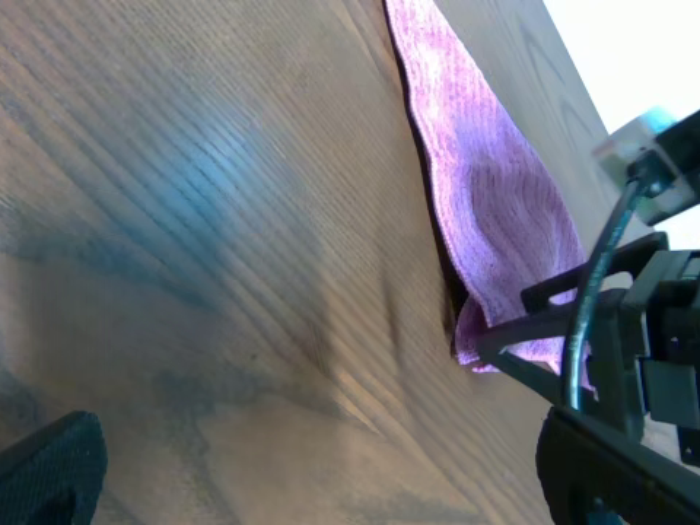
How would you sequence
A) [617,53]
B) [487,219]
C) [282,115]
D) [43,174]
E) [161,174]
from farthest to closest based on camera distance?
1. [617,53]
2. [487,219]
3. [282,115]
4. [161,174]
5. [43,174]

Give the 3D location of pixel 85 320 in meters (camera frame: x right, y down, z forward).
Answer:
(-0.083, 0.018, 0.142)

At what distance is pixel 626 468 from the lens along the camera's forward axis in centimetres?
6.9

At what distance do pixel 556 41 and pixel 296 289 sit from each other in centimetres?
50.7

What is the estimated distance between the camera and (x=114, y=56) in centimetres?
16.3

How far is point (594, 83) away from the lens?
627 mm

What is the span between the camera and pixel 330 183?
0.235 metres

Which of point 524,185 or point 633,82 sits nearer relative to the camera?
point 524,185

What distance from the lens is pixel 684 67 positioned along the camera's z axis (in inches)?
23.44

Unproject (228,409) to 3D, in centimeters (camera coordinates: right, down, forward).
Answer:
(-4.6, 5.5, 17.3)

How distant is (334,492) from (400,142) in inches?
7.61

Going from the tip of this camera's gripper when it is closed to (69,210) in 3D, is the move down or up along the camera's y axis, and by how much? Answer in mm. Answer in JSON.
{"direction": "up", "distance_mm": 51}

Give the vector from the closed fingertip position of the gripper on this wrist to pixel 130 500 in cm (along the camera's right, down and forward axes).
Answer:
(-6.1, 4.1, 4.8)

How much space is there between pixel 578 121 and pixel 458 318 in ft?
1.247

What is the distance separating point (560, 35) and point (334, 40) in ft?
1.432

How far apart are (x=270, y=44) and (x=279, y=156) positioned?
56mm

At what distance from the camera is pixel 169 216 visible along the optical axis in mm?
169

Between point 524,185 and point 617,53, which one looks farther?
point 617,53

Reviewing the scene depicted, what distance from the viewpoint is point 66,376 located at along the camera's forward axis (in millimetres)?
135

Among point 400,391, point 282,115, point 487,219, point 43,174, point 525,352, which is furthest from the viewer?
point 487,219

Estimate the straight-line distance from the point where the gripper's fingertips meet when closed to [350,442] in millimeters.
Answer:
129

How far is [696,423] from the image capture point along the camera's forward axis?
7.08 inches

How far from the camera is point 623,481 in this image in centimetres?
6.8

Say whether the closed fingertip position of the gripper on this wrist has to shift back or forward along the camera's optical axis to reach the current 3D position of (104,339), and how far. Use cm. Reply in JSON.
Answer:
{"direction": "forward", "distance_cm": 5.0}

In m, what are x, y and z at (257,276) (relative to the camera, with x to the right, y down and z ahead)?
(-0.038, 0.006, 0.193)

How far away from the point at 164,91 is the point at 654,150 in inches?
7.36

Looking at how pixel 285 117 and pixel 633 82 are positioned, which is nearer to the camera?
pixel 285 117
